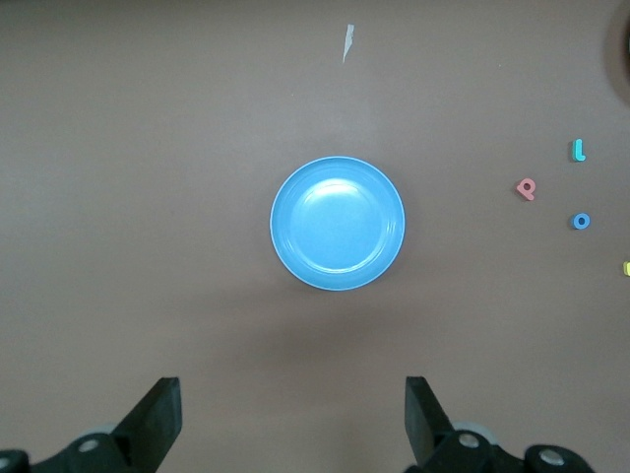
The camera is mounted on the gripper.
**Give me the in-plane correction for aiming the gripper at the blue plate located at (338, 214). [inches]**
1.6 inches right, then 2.6 inches up

**Question for the scene: gripper goes 9.3 inches ahead in its facing direction — is the blue plate located at (338, 214) still beyond it?**
Yes

